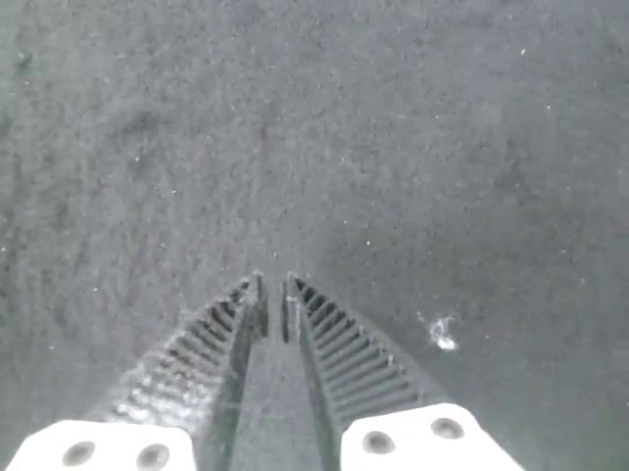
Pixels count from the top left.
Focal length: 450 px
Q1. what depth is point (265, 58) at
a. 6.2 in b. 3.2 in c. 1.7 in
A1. a

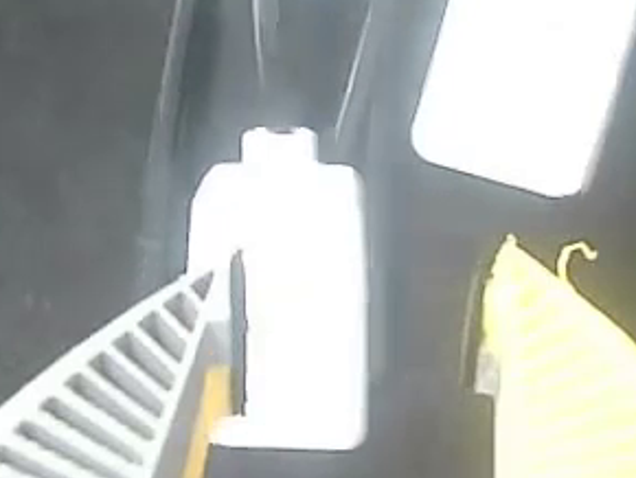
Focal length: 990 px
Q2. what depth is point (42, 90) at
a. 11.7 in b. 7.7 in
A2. b

